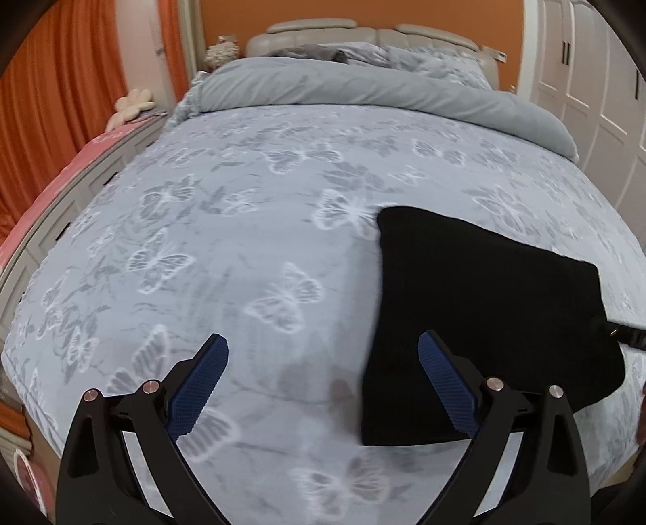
- camera-to-point [219, 320] distance: 9 inches.
- extra camera distance point [346, 95] compared to point [138, 236]: 17 inches.
- range point [245, 431] to point [471, 331]: 8 inches.
